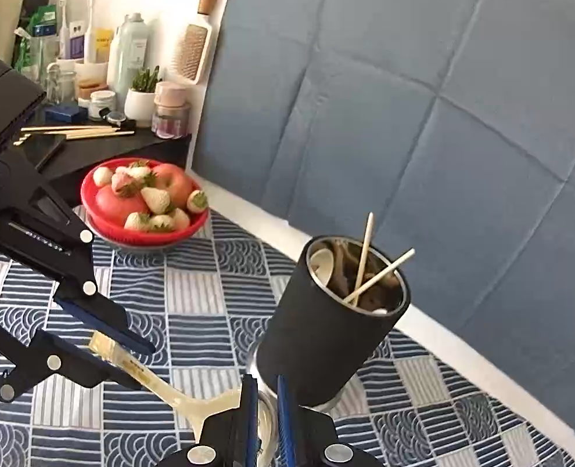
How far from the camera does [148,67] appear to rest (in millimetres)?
659

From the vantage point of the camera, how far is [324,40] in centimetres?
48.0

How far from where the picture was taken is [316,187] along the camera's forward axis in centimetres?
58.1

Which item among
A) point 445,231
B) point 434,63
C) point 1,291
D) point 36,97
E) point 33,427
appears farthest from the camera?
point 445,231

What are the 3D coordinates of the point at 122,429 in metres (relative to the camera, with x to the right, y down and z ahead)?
(-0.155, 0.179, 0.272)

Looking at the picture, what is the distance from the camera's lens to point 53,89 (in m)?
0.644

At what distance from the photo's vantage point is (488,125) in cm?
40.5

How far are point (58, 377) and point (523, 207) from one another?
23.56 inches

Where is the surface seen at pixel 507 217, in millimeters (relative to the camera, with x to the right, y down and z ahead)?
(305, -34, 430)

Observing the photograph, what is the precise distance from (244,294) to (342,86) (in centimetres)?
33.4

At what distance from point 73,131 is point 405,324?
675 mm

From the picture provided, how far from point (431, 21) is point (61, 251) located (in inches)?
19.36

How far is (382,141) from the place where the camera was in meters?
0.494

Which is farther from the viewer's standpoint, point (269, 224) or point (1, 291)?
point (269, 224)

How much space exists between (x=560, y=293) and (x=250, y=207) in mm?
542

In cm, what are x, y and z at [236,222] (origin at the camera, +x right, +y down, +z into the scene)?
(-8.5, -1.9, 60.1)

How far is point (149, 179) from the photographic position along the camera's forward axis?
439mm

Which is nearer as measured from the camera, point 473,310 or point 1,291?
point 1,291

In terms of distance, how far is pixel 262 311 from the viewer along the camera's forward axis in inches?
17.90

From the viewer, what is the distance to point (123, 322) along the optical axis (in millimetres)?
167

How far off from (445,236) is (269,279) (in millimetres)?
267

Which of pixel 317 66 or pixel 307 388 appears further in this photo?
pixel 317 66

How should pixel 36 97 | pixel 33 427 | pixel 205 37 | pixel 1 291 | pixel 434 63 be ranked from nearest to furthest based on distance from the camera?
pixel 36 97, pixel 33 427, pixel 1 291, pixel 434 63, pixel 205 37
